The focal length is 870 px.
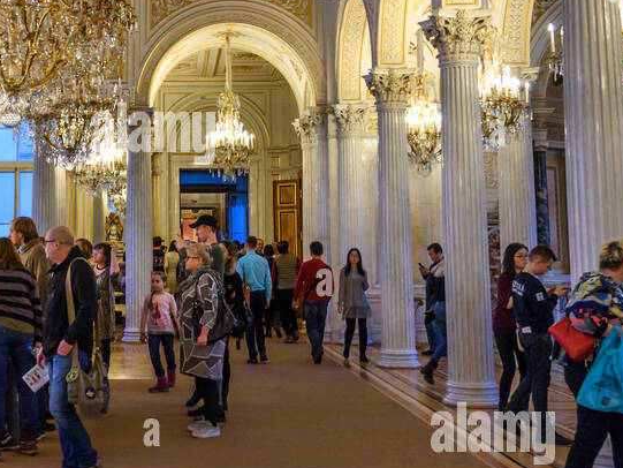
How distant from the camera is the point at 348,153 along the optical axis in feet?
47.8

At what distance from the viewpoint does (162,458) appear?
611 cm

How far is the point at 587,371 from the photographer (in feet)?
16.1

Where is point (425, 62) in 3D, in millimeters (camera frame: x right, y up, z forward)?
(1730, 2692, 14103)

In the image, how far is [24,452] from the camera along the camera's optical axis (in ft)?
19.8

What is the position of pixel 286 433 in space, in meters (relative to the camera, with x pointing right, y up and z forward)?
(-0.23, -1.60, 7.19)

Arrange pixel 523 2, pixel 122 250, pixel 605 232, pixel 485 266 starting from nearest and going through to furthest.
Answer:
pixel 605 232, pixel 485 266, pixel 523 2, pixel 122 250

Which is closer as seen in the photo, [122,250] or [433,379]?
[433,379]

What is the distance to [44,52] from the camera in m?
7.77

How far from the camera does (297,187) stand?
21.7 meters

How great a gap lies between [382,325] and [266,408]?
369cm

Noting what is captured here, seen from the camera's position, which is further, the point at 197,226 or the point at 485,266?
the point at 485,266

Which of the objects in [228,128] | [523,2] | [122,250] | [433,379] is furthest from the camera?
[122,250]

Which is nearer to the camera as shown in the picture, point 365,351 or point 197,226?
point 197,226

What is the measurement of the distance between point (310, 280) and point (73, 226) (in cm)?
950

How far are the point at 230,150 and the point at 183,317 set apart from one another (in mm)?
10318

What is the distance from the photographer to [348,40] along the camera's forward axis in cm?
1433

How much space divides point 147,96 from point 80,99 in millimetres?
4822

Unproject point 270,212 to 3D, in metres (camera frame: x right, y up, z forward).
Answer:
(-1.10, 0.55, 22.39)

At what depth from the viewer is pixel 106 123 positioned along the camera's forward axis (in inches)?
487

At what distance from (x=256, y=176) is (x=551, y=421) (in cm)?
1568

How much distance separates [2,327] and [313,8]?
10504 millimetres

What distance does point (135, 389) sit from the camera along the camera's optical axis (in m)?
9.48
